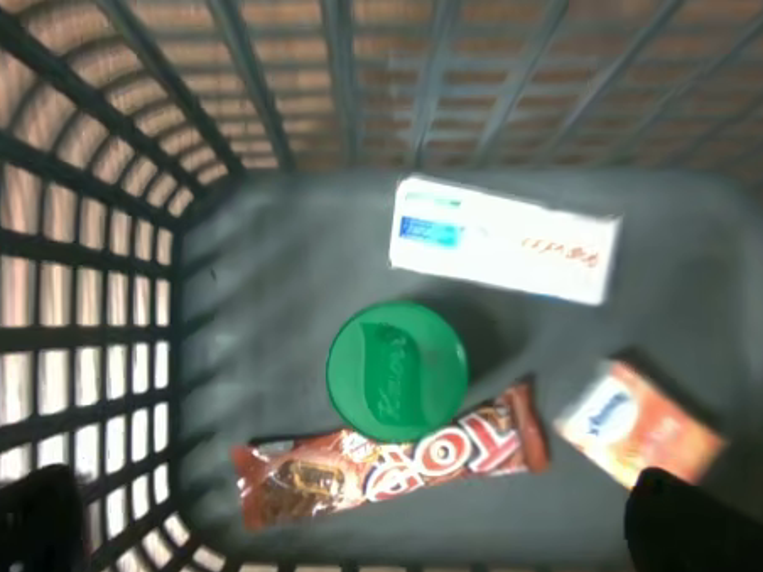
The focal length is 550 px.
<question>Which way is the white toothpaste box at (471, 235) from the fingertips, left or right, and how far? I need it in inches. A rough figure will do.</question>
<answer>right 3 inches</answer>
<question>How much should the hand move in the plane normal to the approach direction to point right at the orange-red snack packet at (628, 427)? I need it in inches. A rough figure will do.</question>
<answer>right 6 inches / down 5 inches</answer>
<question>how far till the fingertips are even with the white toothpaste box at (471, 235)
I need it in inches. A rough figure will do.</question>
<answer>~9 inches</answer>
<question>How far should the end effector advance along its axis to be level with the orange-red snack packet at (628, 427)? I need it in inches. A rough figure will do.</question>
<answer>~7 inches</answer>
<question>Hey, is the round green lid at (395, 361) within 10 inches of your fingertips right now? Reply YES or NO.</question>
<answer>YES</answer>
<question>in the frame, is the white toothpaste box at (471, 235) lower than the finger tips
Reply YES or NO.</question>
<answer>NO</answer>
